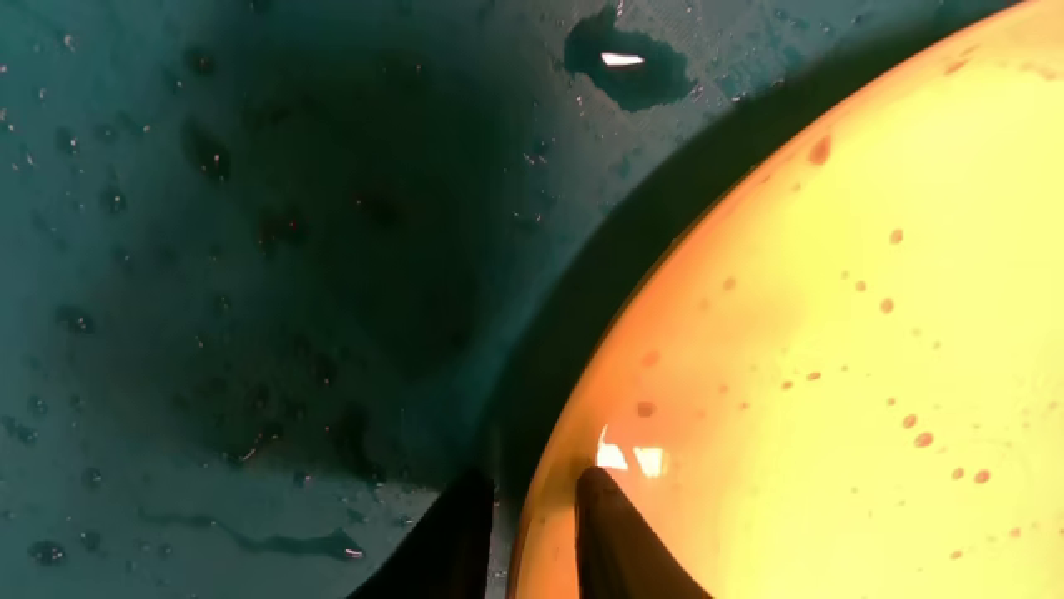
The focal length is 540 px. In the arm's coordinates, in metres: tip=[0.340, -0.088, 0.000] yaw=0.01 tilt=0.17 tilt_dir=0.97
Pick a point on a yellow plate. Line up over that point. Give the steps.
Yellow plate: pixel (815, 413)
Going straight down, the gripper lands at: (527, 482)
Error right in the picture ~ 0.055 m
Error up in the picture ~ 0.010 m
Picture right, in the arm's axes = (cos(yaw), sin(yaw)) = (cos(0.01), sin(0.01)) = (1.000, 0.010)
Picture up, in the arm's axes = (-sin(yaw), cos(yaw)) = (-0.010, 1.000)
Move = error right * picture right + error up * picture up = 0.055 * (1.000, 0.010) + 0.010 * (-0.010, 1.000) = (0.055, 0.011) m
New position = tip + move = (0.340, -0.088) + (0.055, 0.011) = (0.395, -0.077) m
Length of the move = sqrt(0.055**2 + 0.011**2) = 0.056 m
Lined up already (within 0.02 m)? 0.056 >= 0.02, so no
